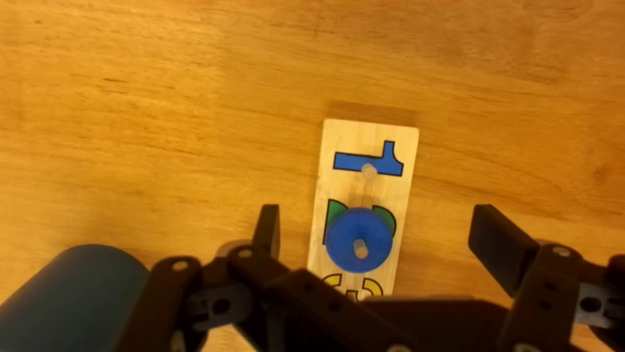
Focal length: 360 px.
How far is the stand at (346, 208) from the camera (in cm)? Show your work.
Physical size ~ 5.5 cm
Endpoints: (313, 204), (405, 215)
Size in pixels = sqrt((405 - 313)**2 + (215 - 204)**2) = 93 px
Distance = focal length * physical size / size in pixels = 360 * 5.5 / 93 = 21.3 cm
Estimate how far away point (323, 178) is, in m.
0.21
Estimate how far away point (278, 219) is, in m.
0.14
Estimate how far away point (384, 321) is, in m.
0.08
